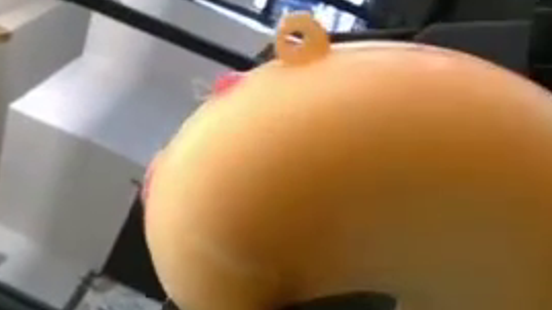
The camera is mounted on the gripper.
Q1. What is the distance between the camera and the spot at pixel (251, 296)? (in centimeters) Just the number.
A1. 8.9

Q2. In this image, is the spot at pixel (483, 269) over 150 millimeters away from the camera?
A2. no

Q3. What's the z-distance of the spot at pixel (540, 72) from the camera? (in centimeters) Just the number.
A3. 18.5

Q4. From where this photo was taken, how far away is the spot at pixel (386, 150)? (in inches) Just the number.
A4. 3.5

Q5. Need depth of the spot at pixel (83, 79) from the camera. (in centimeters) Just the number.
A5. 428.3

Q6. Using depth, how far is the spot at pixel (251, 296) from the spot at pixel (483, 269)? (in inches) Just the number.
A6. 1.2

